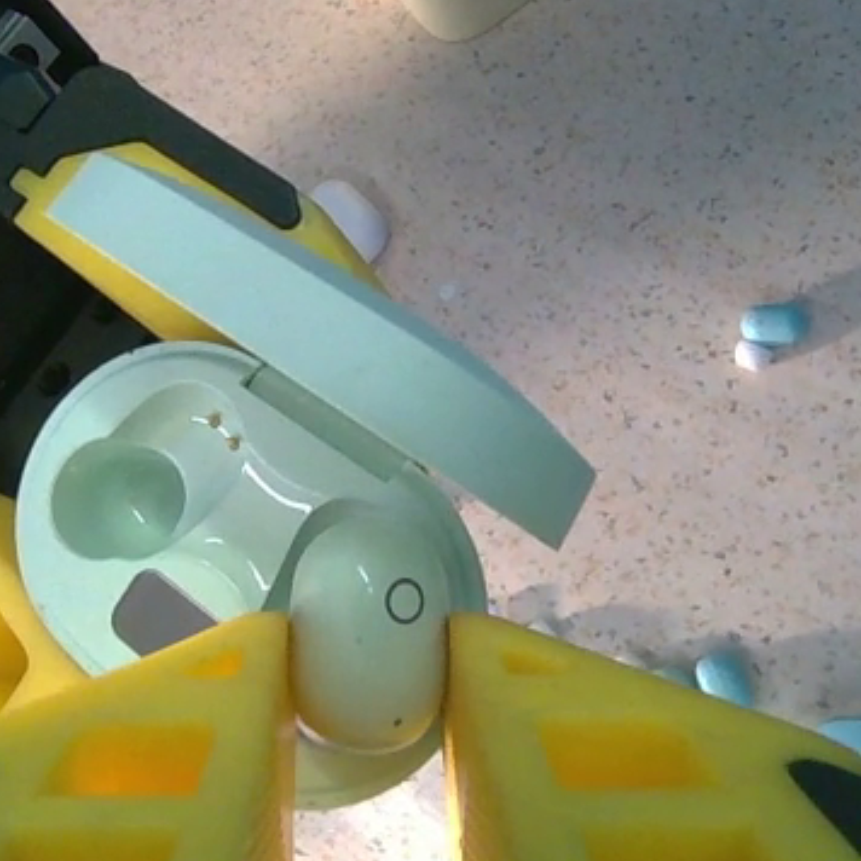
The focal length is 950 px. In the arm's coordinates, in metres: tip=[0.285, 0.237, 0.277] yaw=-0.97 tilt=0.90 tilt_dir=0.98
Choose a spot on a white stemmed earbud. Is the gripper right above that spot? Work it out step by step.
White stemmed earbud: pixel (371, 586)
Going straight down, the gripper lands at: (370, 663)
Offset right in the picture ~ 0.005 m
Offset up in the picture ~ 0.007 m
Picture right, in the arm's axes = (cos(yaw), sin(yaw)) = (cos(-0.97), sin(-0.97)) = (0.565, -0.825)
Picture up, in the arm's axes = (-sin(yaw), cos(yaw)) = (0.825, 0.565)
Move = offset right * picture right + offset up * picture up = 0.005 * (0.565, -0.825) + 0.007 * (0.825, 0.565) = (0.009, 0.000) m
Target = tip + move = (0.285, 0.237) + (0.009, 0.000) = (0.294, 0.237) m
Distance to move = sqrt(0.009**2 + 0.000**2) = 0.009 m
Lined up (within 0.02 m)? 0.009 < 0.02, so yes
